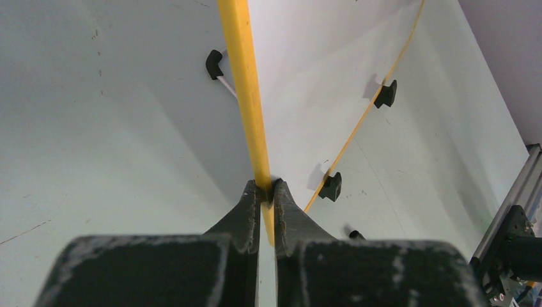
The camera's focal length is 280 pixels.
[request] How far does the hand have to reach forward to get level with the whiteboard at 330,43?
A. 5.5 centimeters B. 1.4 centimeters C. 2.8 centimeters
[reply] A
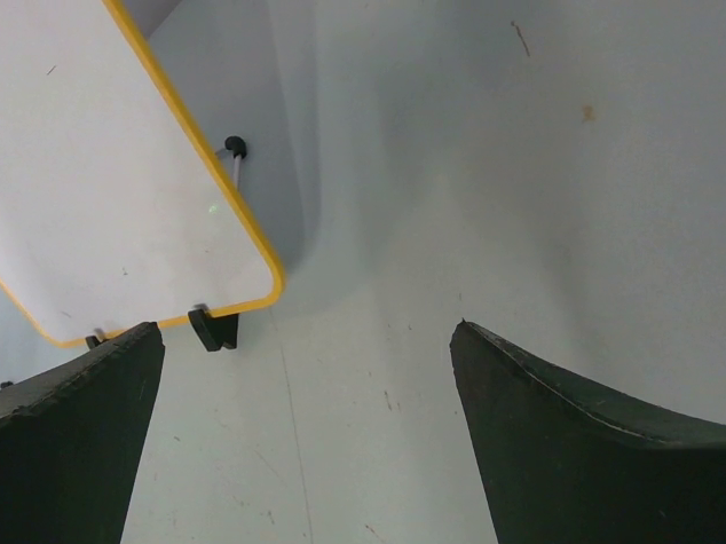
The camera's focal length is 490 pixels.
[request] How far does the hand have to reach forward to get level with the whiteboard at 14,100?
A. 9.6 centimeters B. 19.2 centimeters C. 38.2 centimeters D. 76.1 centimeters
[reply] B
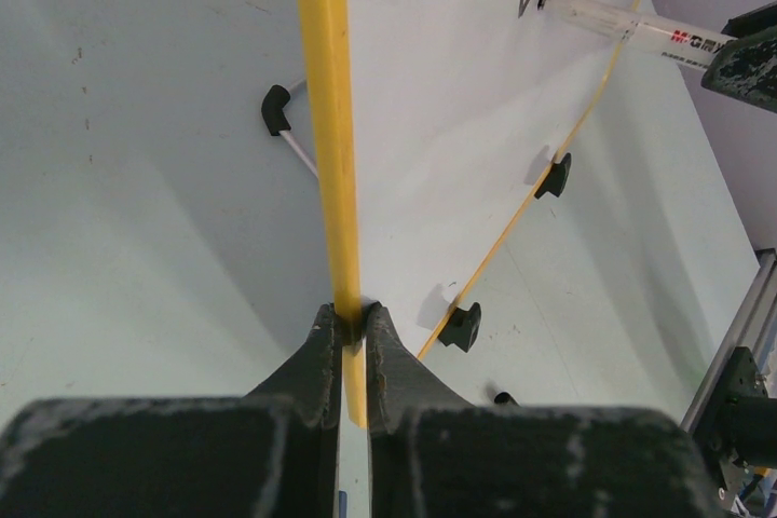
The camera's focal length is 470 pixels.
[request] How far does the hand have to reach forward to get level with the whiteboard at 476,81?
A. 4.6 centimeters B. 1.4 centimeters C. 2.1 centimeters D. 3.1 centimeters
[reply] A
